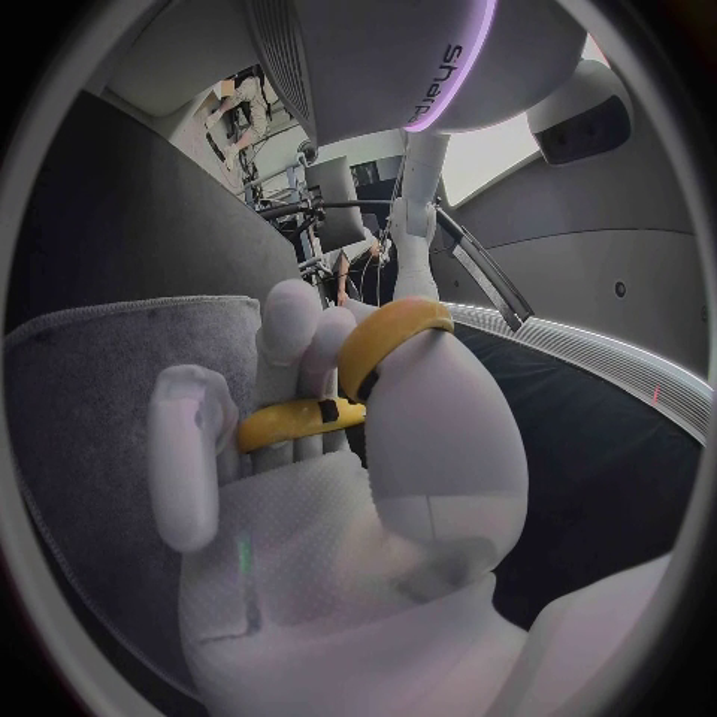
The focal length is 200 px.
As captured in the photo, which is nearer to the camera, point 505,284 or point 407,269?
point 407,269

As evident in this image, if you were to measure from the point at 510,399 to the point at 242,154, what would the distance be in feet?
11.212

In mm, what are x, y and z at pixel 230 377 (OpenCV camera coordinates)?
(-137, 17, 200)

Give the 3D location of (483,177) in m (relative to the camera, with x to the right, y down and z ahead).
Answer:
(1.182, -1.325, 1.317)

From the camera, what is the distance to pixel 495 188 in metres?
1.251

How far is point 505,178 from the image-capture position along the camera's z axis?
110.1cm

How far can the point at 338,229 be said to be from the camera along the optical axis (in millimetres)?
1385

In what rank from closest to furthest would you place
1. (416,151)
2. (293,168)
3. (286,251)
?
(416,151) → (286,251) → (293,168)

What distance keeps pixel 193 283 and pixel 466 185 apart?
233.7 centimetres

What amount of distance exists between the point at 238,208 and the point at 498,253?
2057 mm

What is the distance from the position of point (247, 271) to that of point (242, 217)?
0.303 feet

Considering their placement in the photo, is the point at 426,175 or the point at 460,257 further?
the point at 460,257

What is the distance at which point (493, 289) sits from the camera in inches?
25.32

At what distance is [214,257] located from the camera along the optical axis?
0.669 ft

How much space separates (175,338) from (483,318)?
2.369m

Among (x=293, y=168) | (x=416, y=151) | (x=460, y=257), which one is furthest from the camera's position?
(x=293, y=168)

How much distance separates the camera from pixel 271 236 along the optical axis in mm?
443

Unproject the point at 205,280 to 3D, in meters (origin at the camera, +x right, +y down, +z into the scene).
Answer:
(-0.167, -0.071, 0.184)

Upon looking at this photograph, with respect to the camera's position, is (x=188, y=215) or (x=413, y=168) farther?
(x=413, y=168)

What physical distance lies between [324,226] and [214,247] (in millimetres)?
1344

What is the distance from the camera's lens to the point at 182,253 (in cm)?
14.8

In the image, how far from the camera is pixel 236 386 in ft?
0.682

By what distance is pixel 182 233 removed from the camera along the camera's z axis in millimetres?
149
